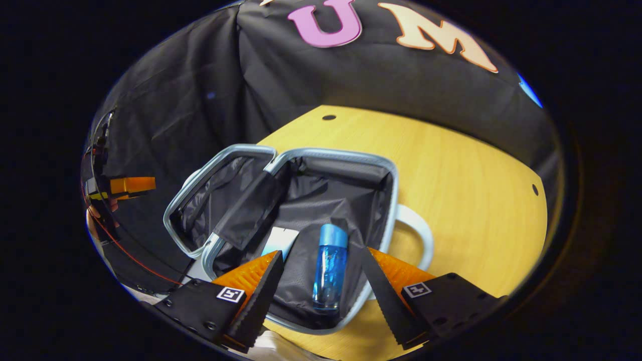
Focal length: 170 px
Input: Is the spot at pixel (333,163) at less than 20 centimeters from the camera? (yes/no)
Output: No.
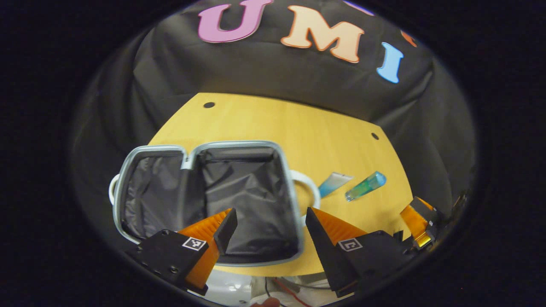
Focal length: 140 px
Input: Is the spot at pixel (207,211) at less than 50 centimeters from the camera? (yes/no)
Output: Yes.
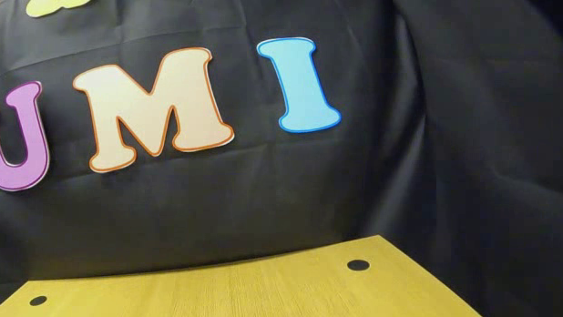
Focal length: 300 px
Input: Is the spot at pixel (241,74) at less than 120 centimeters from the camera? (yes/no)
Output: Yes.
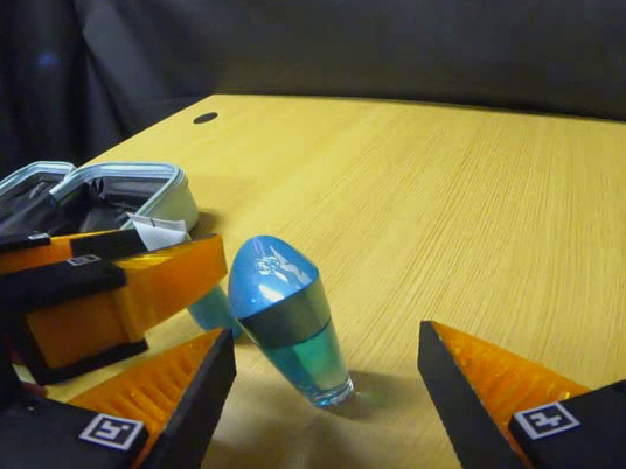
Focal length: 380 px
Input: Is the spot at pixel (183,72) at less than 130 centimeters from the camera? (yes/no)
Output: Yes.
